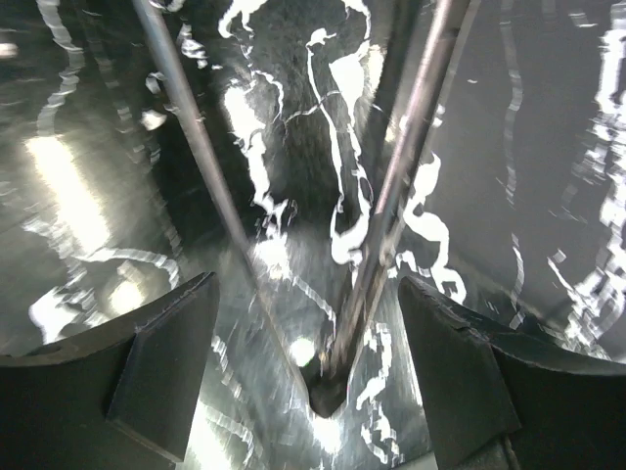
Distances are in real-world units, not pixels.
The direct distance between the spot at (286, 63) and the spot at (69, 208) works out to 10.1 cm.
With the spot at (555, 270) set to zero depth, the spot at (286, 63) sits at -9.2 cm.
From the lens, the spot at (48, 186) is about 14.1 cm away.
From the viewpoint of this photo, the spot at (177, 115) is 14.5 cm away.
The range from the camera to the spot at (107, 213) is 15.0 cm.
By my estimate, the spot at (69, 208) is 14.5 cm from the camera.
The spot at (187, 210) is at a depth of 15.9 cm.
